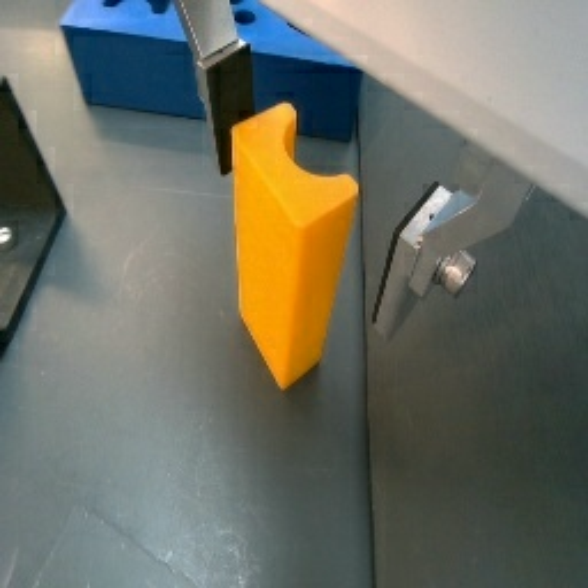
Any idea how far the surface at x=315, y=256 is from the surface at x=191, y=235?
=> 0.136 metres
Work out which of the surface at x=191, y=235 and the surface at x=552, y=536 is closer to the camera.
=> The surface at x=552, y=536
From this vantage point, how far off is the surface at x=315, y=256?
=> 0.136 metres
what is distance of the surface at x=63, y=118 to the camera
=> 0.293 metres
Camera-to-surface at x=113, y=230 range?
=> 0.244 metres
